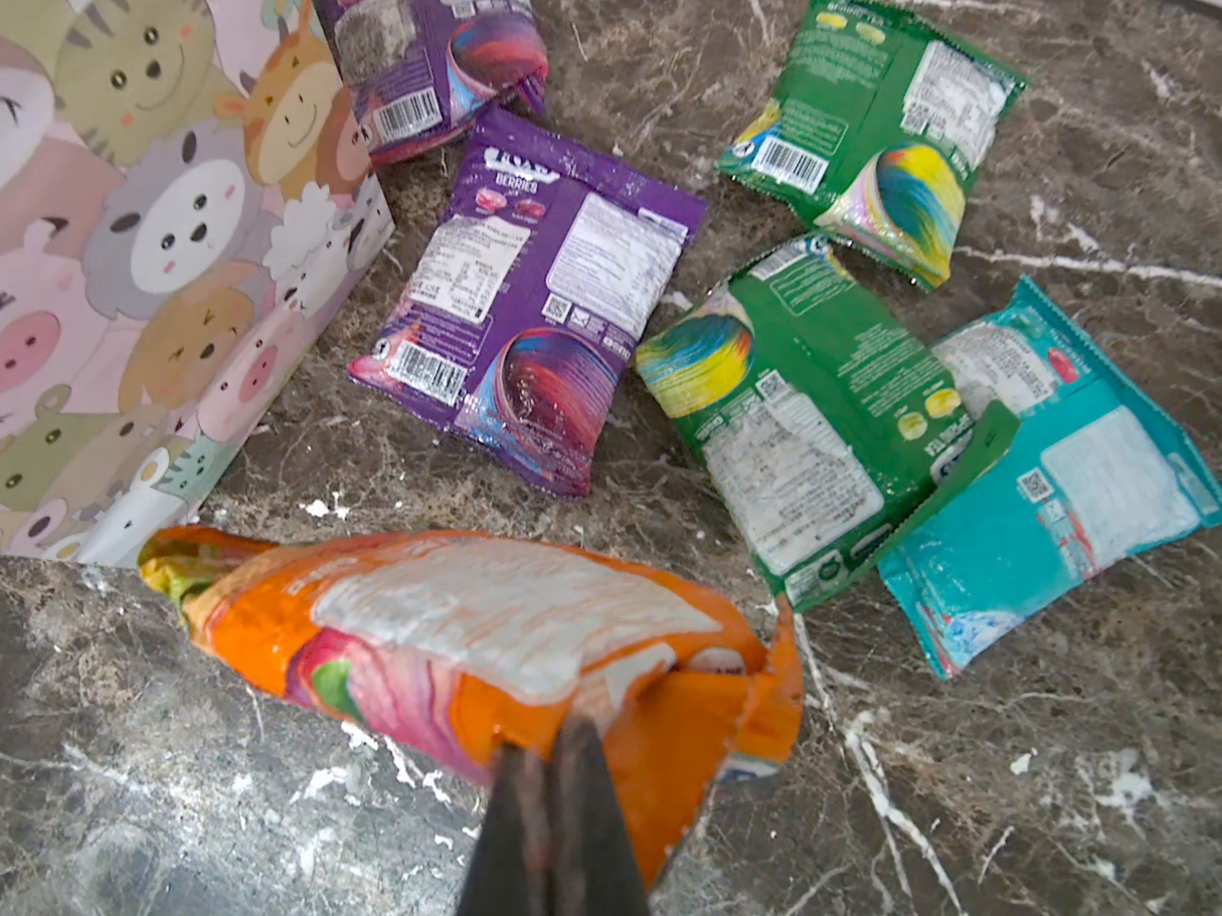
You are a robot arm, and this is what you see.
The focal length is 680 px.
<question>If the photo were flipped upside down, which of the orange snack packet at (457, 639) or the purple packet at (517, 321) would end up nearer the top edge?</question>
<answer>the orange snack packet</answer>
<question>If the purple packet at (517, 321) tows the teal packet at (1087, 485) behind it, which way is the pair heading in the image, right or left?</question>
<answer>left</answer>
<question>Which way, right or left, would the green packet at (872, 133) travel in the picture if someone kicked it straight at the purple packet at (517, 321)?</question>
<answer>left</answer>
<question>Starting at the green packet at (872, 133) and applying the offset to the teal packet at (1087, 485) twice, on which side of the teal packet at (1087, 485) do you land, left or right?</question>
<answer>right</answer>
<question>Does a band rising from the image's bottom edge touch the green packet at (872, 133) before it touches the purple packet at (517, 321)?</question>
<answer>no</answer>
